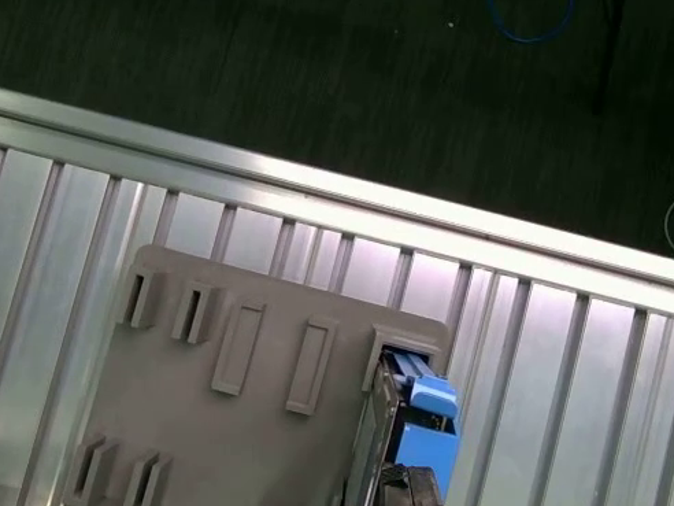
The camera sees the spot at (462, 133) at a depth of 46.5 inches.
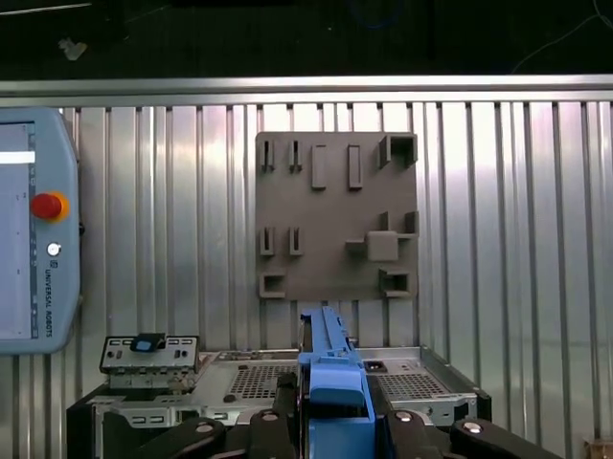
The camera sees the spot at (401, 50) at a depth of 52.5 inches.
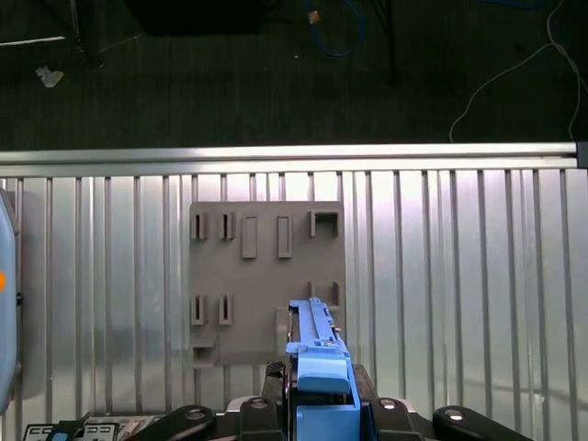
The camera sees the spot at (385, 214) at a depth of 19.8 inches.
